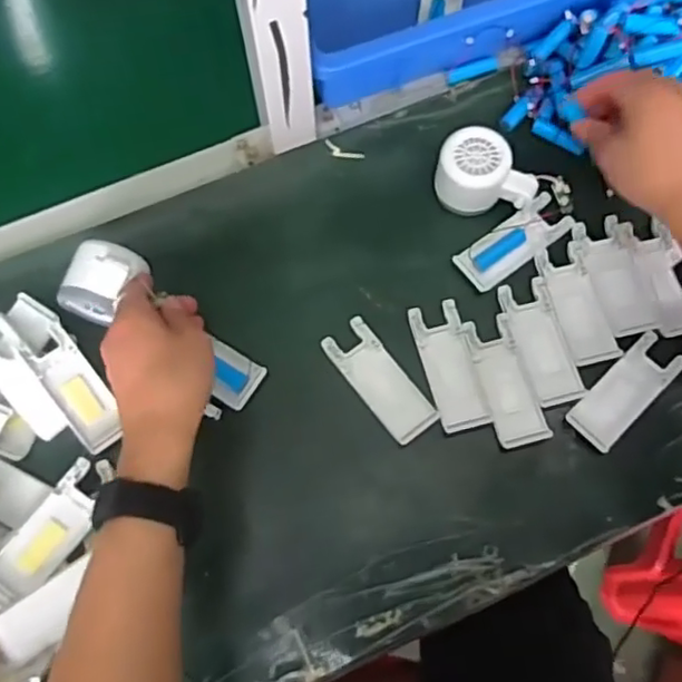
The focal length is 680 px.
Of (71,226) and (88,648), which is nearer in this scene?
(88,648)

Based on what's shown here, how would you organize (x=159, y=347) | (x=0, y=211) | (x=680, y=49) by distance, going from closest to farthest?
(x=159, y=347), (x=680, y=49), (x=0, y=211)

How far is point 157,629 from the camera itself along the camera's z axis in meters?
0.377

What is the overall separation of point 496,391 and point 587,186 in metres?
0.206

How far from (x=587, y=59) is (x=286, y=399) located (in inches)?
15.60

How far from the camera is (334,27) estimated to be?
65.7 cm

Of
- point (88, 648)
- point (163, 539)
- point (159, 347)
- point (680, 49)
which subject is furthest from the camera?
point (680, 49)

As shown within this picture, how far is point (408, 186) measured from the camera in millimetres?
623

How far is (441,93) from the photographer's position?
2.084ft

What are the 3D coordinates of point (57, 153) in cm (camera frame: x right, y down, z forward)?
(-64.8, -42.9, 155.2)

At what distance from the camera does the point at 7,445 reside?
0.533 m

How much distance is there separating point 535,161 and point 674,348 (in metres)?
0.208

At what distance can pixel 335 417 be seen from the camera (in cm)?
53.6

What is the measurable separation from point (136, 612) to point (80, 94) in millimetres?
1566

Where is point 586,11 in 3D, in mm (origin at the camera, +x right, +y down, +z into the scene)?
(218, -293, 604)

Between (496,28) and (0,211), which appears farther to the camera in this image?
(0,211)

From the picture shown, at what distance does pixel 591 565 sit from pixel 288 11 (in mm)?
1142

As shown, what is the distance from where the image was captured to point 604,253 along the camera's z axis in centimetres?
58.0

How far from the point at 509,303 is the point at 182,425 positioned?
28.9 centimetres

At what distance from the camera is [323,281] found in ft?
1.888

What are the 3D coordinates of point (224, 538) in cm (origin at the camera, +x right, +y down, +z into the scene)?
(-8.9, 15.2, 52.0)

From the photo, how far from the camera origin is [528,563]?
1.639ft
